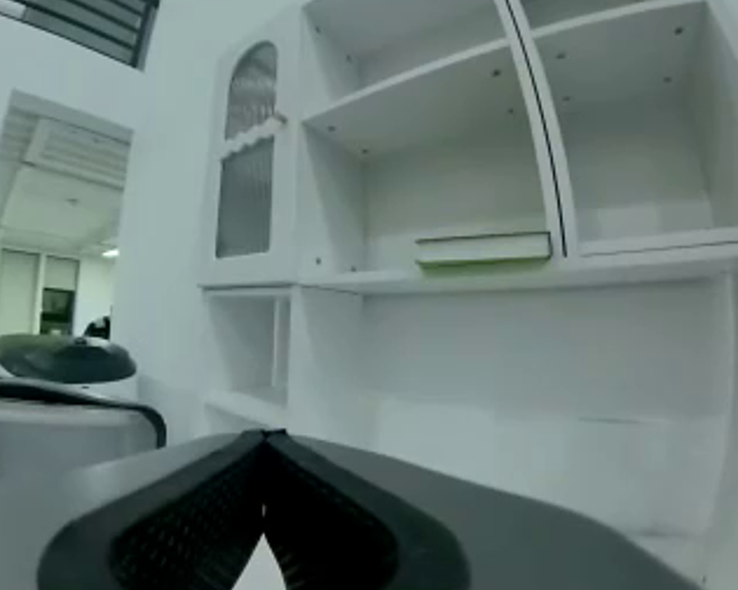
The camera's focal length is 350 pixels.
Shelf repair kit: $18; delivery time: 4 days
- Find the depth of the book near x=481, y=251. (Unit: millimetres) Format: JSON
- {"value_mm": 432}
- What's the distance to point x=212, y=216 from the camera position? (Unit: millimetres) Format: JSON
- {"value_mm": 720}
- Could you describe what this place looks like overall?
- A white wall cabinet with mostly empty open shelves and a small arched door with textured glass panels fills much of the view. Dark gripper jaws stick up at the bottom, and a rounded appliance-like object with a dark lid stands at the left. Beyond it, an opening shows another bright room.
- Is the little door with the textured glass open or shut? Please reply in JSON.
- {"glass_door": "shut"}
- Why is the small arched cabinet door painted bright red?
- It isn't red; it's white.
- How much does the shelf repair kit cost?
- The shelf repair kit costs $18.
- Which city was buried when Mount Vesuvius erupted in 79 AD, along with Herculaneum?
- Pompeii was buried along with Herculaneum in that eruption.
